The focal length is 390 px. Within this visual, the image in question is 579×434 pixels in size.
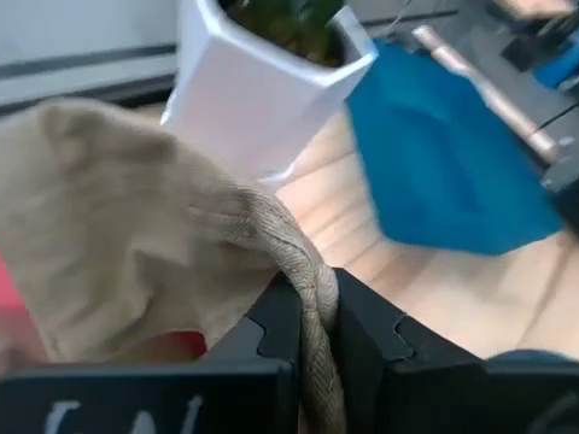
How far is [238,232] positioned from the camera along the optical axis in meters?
0.110

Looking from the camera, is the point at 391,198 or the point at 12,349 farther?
the point at 391,198

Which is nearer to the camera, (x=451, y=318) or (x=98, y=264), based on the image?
(x=98, y=264)

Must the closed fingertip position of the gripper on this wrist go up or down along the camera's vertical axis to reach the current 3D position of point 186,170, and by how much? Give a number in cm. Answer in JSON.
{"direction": "up", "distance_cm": 3.4}

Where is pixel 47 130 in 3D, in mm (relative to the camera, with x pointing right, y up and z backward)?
(-80, 29, -126)

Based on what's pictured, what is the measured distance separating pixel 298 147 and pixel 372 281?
0.136 meters

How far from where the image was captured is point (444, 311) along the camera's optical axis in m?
0.367

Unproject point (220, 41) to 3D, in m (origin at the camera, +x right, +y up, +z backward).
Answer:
(-0.041, 0.103, -0.227)

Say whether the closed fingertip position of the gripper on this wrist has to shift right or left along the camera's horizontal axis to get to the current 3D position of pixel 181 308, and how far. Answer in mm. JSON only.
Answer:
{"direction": "left", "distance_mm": 48}

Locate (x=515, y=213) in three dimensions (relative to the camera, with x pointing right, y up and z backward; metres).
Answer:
(0.257, 0.003, -0.448)

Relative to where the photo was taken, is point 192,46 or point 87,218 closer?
point 87,218

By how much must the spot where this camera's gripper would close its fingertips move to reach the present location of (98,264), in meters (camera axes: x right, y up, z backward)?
(-0.079, 0.002, -0.034)

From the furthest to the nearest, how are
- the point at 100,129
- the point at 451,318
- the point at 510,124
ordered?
the point at 510,124
the point at 451,318
the point at 100,129

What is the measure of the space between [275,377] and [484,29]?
3.498m

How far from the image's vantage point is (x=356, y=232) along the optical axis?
37.8 centimetres

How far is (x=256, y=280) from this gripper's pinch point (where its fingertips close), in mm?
18

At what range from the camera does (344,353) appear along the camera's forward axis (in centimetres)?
8.3

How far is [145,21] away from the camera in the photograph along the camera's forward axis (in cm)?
184.3

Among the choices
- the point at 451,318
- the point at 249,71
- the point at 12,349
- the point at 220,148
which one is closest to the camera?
the point at 12,349

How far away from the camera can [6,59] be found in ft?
4.579

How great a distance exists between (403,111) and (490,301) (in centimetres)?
28.2

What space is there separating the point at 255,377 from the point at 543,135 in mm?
809

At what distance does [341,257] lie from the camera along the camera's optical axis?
0.353 m

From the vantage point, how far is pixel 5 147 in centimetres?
12.8

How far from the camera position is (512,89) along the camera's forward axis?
313.3 centimetres

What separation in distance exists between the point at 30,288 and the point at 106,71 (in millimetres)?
275

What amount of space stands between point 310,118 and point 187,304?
7.24 inches
